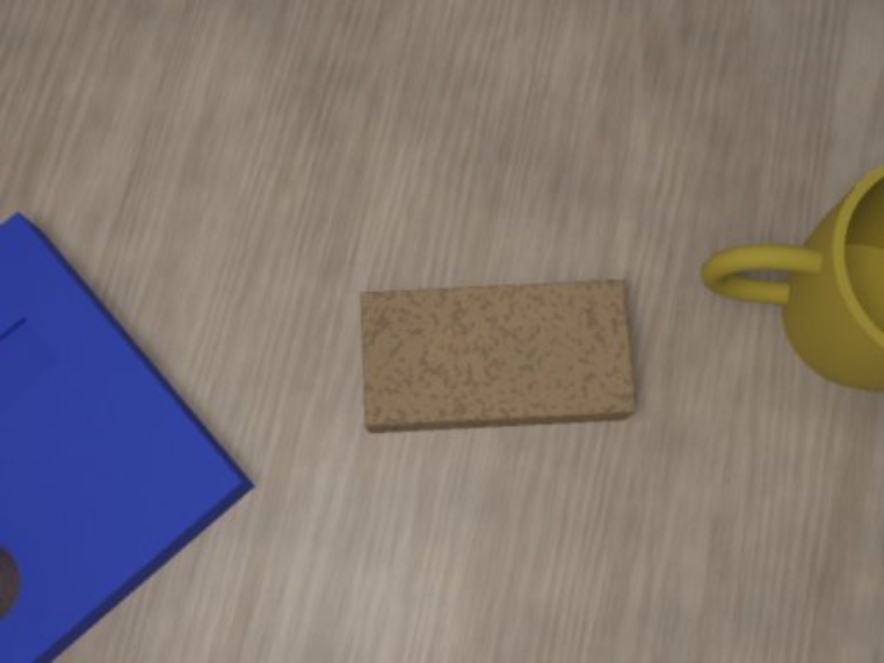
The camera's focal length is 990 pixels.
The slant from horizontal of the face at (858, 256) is 0 deg.
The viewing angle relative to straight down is 13 deg.
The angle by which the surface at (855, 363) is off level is 87 deg.
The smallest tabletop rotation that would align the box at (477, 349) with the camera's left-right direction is 3 deg.
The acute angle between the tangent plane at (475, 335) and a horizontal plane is 0 deg.
